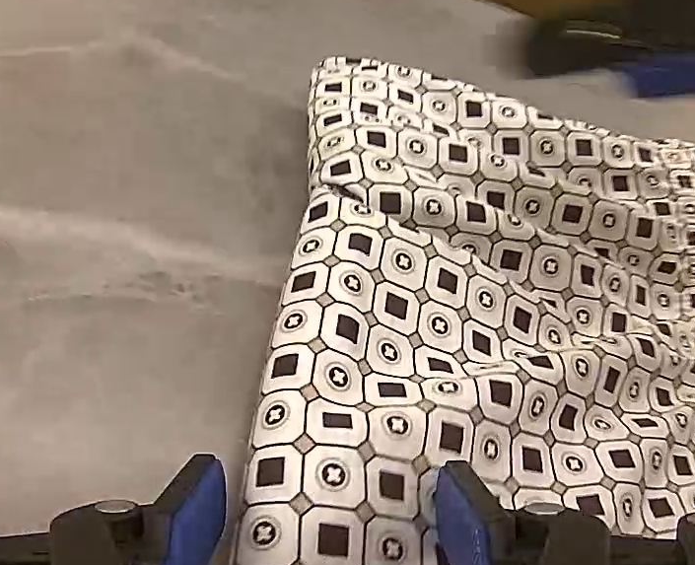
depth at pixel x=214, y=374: 19.1 centimeters
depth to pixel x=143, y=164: 24.5 centimeters
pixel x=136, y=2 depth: 33.3 centimeters
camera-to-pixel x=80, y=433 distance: 16.4 centimeters
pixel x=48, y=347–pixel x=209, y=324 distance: 4.5 centimeters
